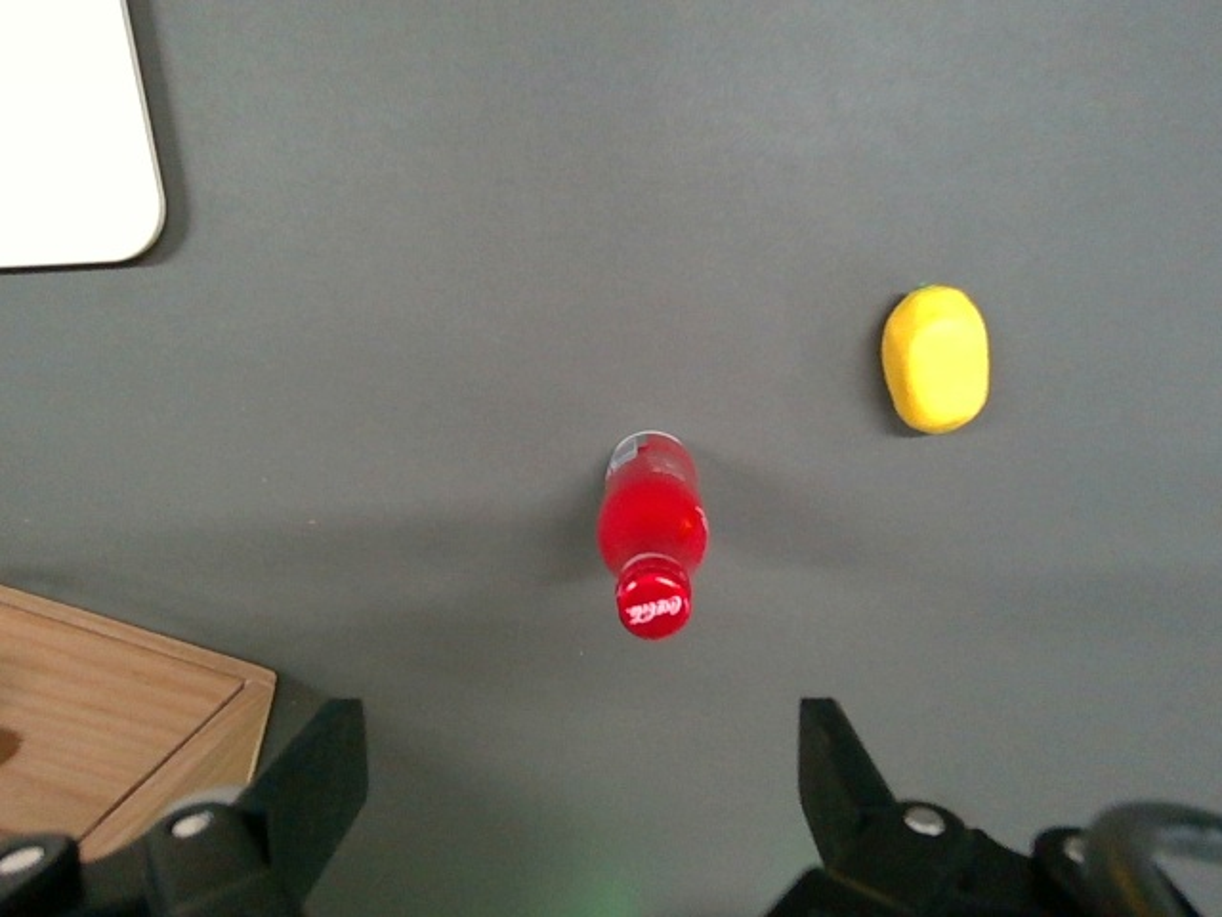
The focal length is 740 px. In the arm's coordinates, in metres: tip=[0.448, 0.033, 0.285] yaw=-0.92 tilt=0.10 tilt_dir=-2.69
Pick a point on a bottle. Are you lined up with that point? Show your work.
Bottle: pixel (652, 520)
Where the gripper would land: (615, 437)
Offset right in the picture ≈ 0.019 m
Offset up in the picture ≈ -0.011 m
Picture right, in the arm's axes = (cos(yaw), sin(yaw)) = (cos(-0.92), sin(-0.92)) = (0.606, -0.796)
Picture up, in the arm's axes = (-sin(yaw), cos(yaw)) = (0.796, 0.606)
Move = offset right × picture right + offset up × picture up = 0.019 × (0.606, -0.796) + (-0.011) × (0.796, 0.606) = (0.003, -0.022) m
Goal = tip + move = (0.448, 0.033) + (0.003, -0.022) = (0.451, 0.011) m
Length of the move = √(0.003² + (-0.022)²) = 0.022 m
Lined up (within 0.02 m)? 0.022 ≥ 0.02, so no
